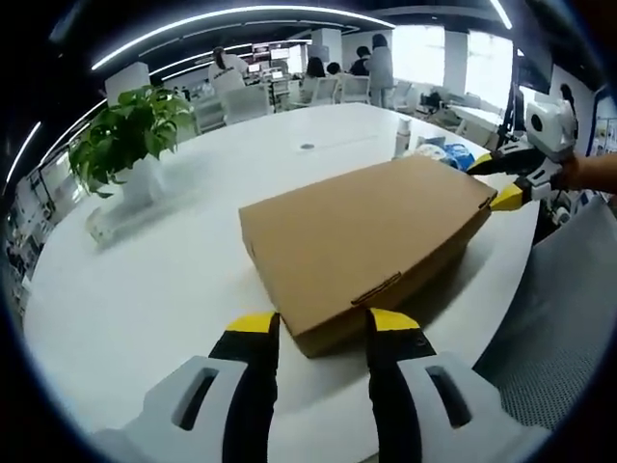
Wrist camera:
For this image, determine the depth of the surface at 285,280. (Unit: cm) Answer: 13.2 cm.
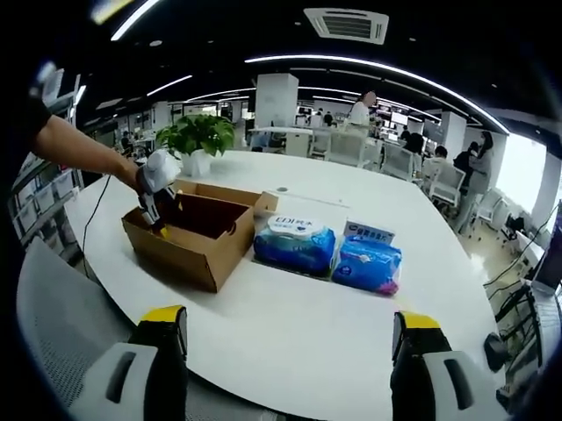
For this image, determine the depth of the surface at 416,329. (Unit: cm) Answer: 7.0 cm.
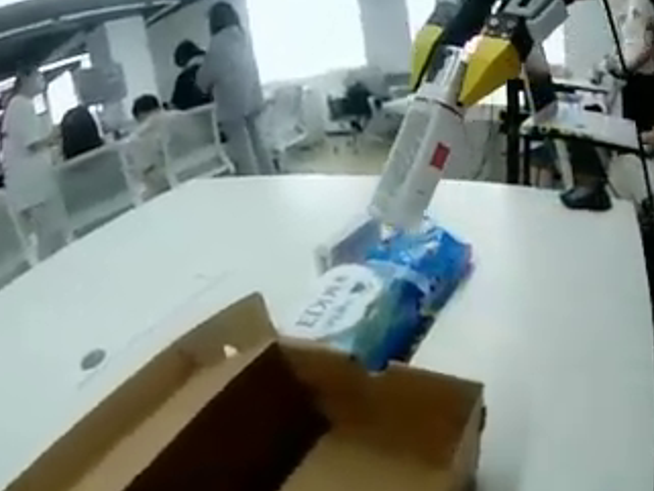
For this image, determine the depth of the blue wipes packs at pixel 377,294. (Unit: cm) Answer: 37.5 cm.
